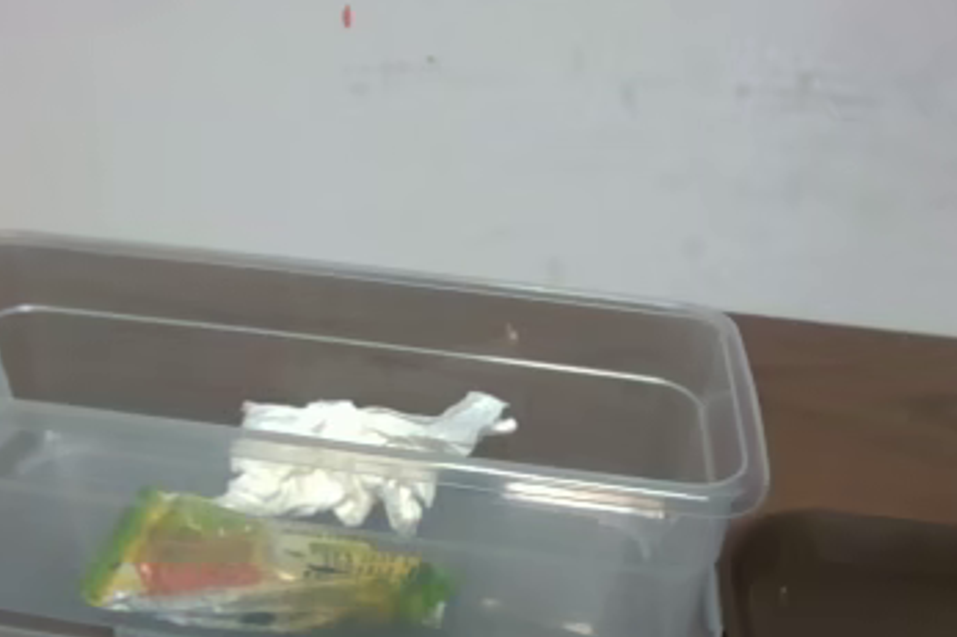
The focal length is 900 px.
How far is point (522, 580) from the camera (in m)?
0.284
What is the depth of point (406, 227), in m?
0.622
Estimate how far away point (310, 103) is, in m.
0.590
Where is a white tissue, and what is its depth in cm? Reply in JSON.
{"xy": [274, 492], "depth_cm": 27.3}
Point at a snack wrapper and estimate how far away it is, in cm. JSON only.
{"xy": [205, 566], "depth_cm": 30.1}
